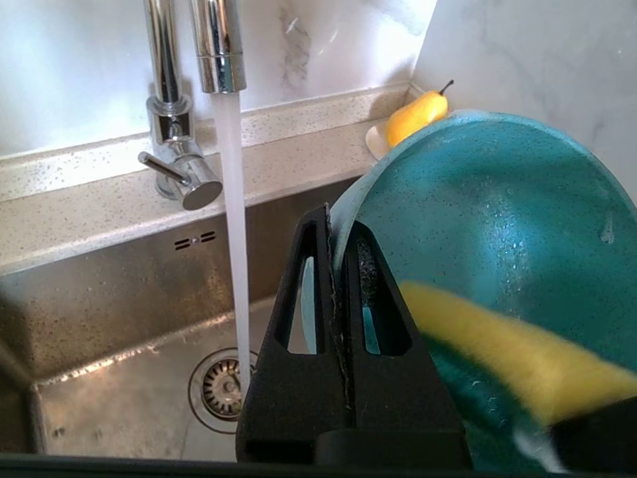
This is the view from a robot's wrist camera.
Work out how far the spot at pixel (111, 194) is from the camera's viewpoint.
Around 47.5 cm
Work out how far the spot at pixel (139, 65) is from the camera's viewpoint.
Around 42.5 cm
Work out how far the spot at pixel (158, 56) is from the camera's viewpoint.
Around 37.5 cm
